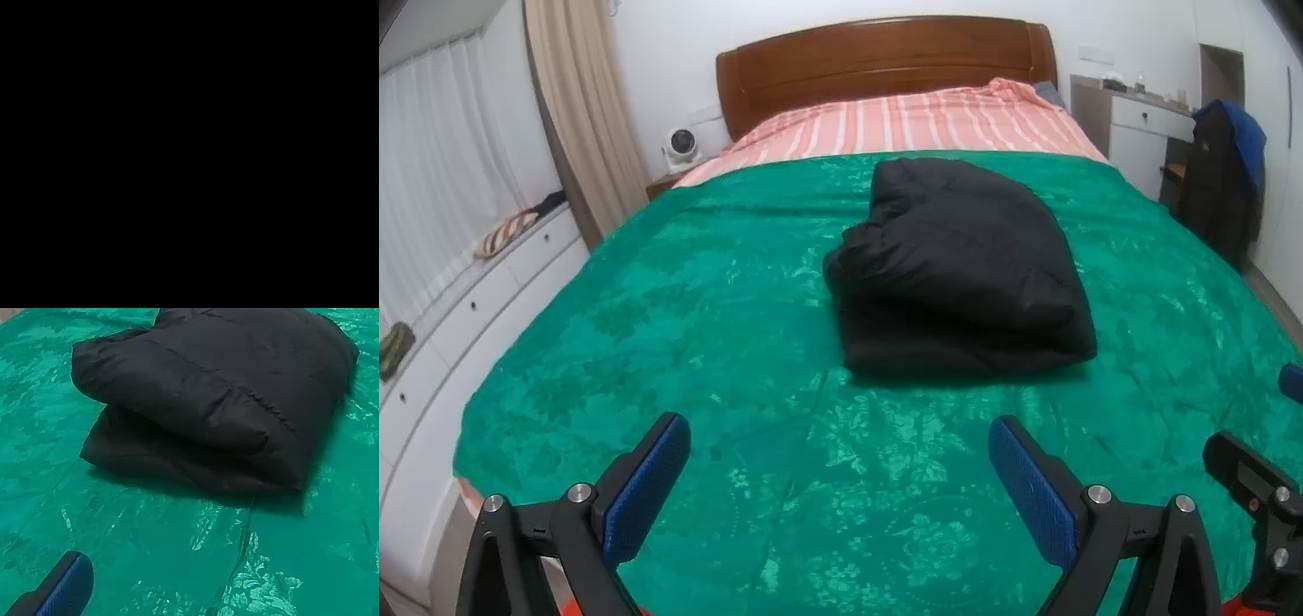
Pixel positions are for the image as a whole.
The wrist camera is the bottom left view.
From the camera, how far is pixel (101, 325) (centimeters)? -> I'd say 91.6 centimeters.
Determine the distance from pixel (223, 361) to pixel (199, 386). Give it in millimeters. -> ~51 millimeters
